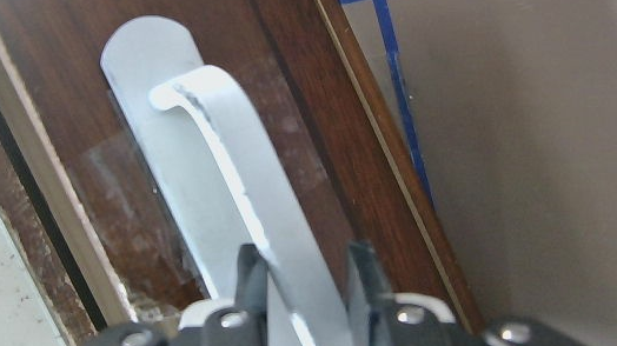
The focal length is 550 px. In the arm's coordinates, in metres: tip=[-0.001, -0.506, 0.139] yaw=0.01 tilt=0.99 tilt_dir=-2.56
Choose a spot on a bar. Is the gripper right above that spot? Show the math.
Bar: pixel (236, 159)
Spot straight below the gripper: (577, 89)
Gap right in the image ≈ -0.014 m
Gap up in the image ≈ 0.039 m, ignoring height (the point only appears below the landing spot because of the viewpoint)
Image right, in the arm's axes = (cos(yaw), sin(yaw)) = (cos(0.01), sin(0.01)) = (1.000, 0.010)
Image up, in the arm's axes = (-sin(yaw), cos(yaw)) = (-0.010, 1.000)
Move = gap right × image right + gap up × image up = -0.014 × (1.000, 0.010) + 0.039 × (-0.010, 1.000) = (-0.014, 0.039) m
Target = tip + move = (-0.001, -0.506) + (-0.014, 0.039) = (-0.015, -0.467) m
Length of the move = √((-0.014)² + 0.039²) = 0.041 m
Lined up (within 0.02 m)? 0.041 ≥ 0.02, so no
